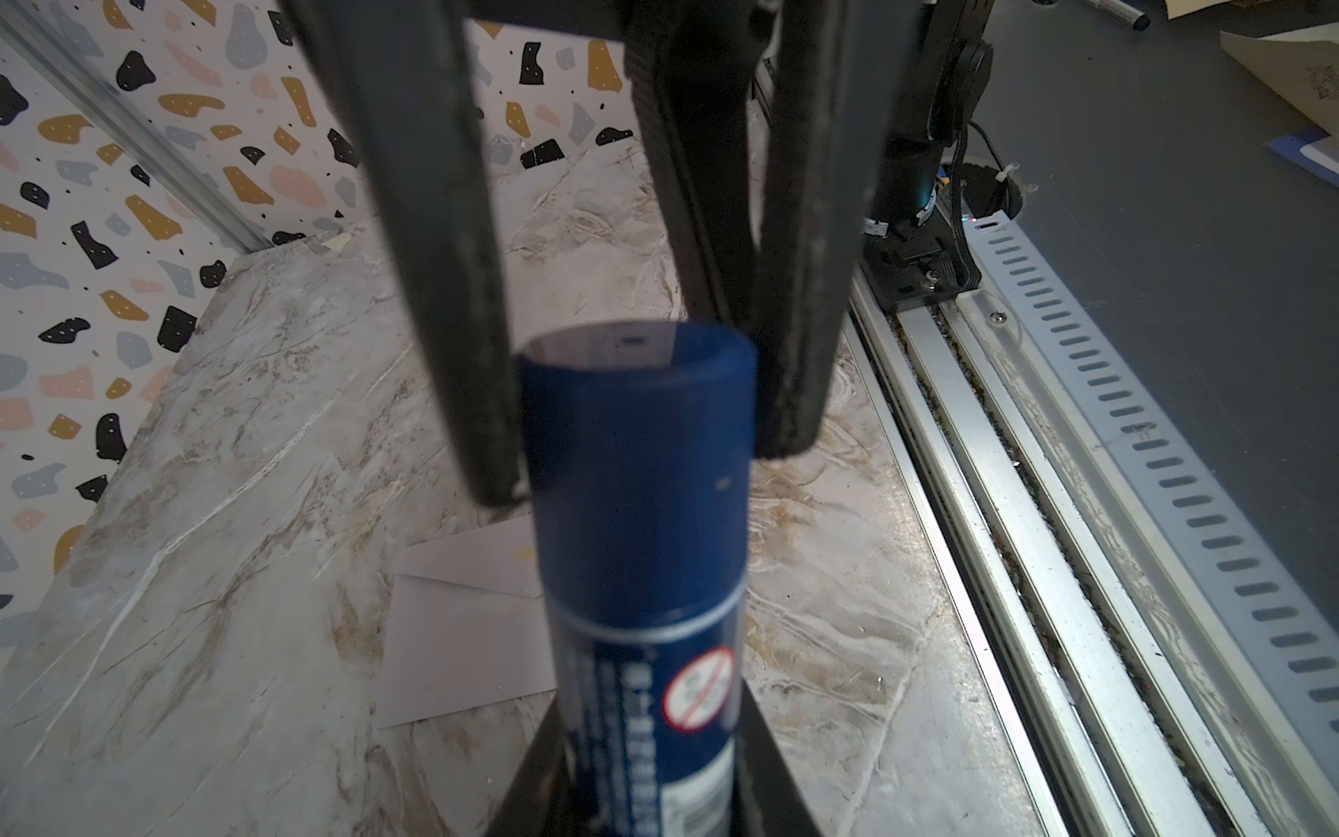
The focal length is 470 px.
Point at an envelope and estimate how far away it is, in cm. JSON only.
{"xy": [465, 637], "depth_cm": 30.4}
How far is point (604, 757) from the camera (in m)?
0.056
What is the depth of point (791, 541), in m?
0.288
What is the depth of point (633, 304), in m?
0.418
